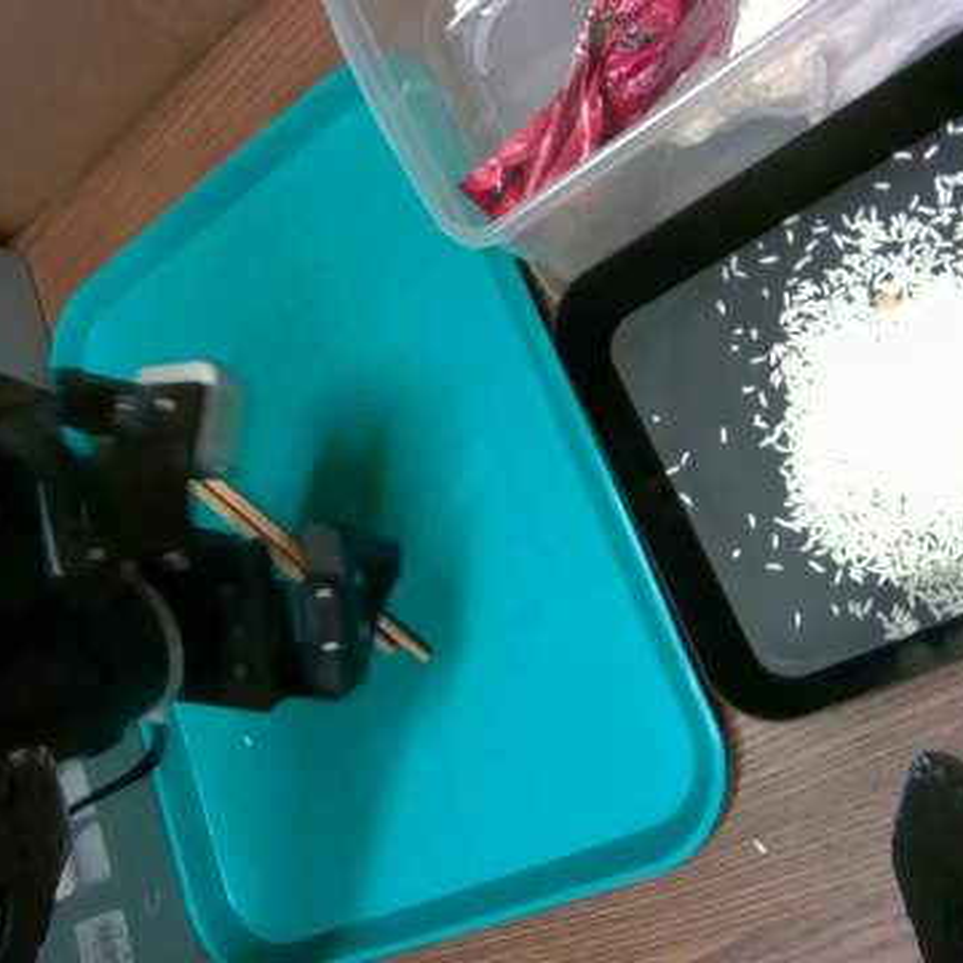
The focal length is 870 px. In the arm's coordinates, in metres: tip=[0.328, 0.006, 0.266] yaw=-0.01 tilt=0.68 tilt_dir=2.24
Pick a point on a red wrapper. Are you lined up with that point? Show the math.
Red wrapper: pixel (640, 62)
Going straight down, the gripper lands at: (799, 622)
Error right in the image ≈ -0.044 m
Error up in the image ≈ 0.208 m
Image right, in the arm's axes = (cos(yaw), sin(yaw)) = (cos(-0.01), sin(-0.01)) = (1.000, -0.010)
Image up, in the arm's axes = (-sin(yaw), cos(yaw)) = (0.010, 1.000)
Move = error right × image right + error up × image up = -0.044 × (1.000, -0.010) + 0.208 × (0.010, 1.000) = (-0.042, 0.208) m
Target = tip + move = (0.328, 0.006) + (-0.042, 0.208) = (0.286, 0.214) m
Length of the move = √((-0.042)² + 0.208²) = 0.212 m
Lined up (within 0.02 m)? 0.212 ≥ 0.02, so no
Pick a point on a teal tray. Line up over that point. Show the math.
Teal tray: pixel (391, 817)
Going straight down, the gripper lands at: (799, 622)
Error right in the image ≈ -0.188 m
Error up in the image ≈ -0.101 m
Image right, in the arm's axes = (cos(yaw), sin(yaw)) = (cos(-0.01), sin(-0.01)) = (1.000, -0.010)
Image up, in the arm's axes = (-sin(yaw), cos(yaw)) = (0.010, 1.000)
Move = error right × image right + error up × image up = -0.188 × (1.000, -0.010) + (-0.101) × (0.010, 1.000) = (-0.189, -0.099) m
Target = tip + move = (0.328, 0.006) + (-0.189, -0.099) = (0.139, -0.093) m
Length of the move = √((-0.189)² + (-0.099)²) = 0.213 m
Already lined up (within 0.02 m)? 0.213 ≥ 0.02, so no
